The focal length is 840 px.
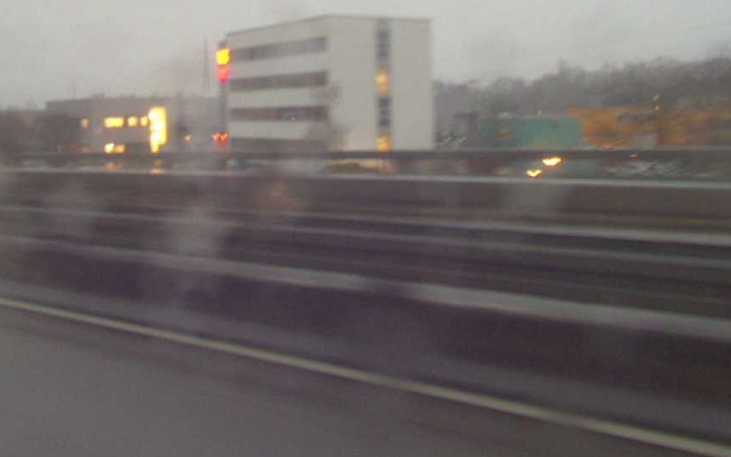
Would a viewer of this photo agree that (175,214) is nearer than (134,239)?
No

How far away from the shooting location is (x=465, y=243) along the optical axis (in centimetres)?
634

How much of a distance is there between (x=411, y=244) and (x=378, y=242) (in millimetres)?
303

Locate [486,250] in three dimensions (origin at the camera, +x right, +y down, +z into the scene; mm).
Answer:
(799, 135, 5976)

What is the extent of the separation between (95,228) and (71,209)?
173 cm

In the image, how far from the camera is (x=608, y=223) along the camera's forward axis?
5.79 m

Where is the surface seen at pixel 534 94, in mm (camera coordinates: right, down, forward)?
(1111, -889, 5802)

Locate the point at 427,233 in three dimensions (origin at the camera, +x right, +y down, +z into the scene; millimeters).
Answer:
(478, 26, 6943)

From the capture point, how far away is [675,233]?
555 centimetres

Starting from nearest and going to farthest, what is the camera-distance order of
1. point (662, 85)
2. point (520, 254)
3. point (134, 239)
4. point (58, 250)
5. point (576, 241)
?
point (520, 254)
point (576, 241)
point (134, 239)
point (58, 250)
point (662, 85)

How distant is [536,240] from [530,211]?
56cm

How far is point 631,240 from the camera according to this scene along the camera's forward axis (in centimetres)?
610

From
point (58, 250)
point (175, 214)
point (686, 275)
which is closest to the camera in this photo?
point (686, 275)

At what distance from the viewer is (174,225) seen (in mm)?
7489

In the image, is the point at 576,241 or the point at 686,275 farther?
the point at 576,241

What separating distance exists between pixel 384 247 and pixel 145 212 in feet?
10.0

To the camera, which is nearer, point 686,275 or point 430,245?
point 686,275

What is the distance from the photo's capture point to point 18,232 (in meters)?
8.80

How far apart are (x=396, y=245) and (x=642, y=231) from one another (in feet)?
5.35

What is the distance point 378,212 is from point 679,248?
6.91 feet

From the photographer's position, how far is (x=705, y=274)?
5.12m

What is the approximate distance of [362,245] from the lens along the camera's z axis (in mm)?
6406

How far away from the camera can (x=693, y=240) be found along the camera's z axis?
5850 millimetres
